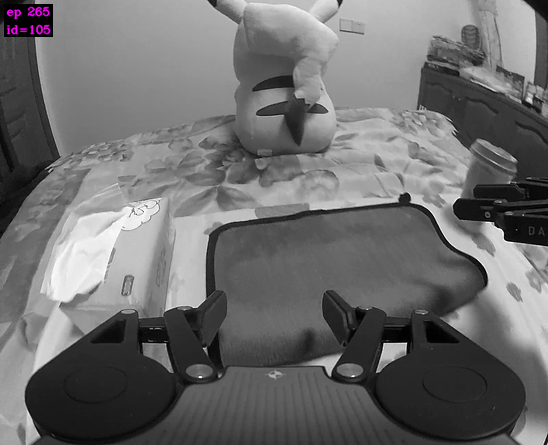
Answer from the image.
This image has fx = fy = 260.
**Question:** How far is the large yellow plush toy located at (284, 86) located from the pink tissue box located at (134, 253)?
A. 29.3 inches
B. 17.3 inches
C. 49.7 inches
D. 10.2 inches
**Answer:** B. 17.3 inches

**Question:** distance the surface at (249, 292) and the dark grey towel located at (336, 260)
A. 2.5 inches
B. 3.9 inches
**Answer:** B. 3.9 inches

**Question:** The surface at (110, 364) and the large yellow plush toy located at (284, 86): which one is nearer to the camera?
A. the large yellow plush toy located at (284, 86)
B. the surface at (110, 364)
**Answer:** B. the surface at (110, 364)

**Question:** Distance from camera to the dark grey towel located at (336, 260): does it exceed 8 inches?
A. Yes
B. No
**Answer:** A. Yes

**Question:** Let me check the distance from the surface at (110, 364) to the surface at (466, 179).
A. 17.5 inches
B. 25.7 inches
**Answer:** A. 17.5 inches

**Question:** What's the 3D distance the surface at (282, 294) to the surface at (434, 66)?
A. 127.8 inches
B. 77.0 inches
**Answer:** B. 77.0 inches

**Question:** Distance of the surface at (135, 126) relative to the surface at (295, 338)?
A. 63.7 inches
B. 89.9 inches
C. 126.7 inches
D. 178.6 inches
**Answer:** A. 63.7 inches

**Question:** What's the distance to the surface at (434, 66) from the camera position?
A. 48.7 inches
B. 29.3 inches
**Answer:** A. 48.7 inches

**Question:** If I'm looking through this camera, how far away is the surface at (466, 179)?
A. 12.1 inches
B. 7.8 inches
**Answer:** A. 12.1 inches

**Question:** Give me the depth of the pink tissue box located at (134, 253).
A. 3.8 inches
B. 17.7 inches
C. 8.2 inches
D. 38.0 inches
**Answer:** C. 8.2 inches

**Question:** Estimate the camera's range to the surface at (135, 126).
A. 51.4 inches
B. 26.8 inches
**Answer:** A. 51.4 inches

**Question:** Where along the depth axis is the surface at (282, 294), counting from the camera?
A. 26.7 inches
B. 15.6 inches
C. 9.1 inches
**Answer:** C. 9.1 inches

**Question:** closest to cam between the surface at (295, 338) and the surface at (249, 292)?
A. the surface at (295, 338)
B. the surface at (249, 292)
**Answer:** A. the surface at (295, 338)

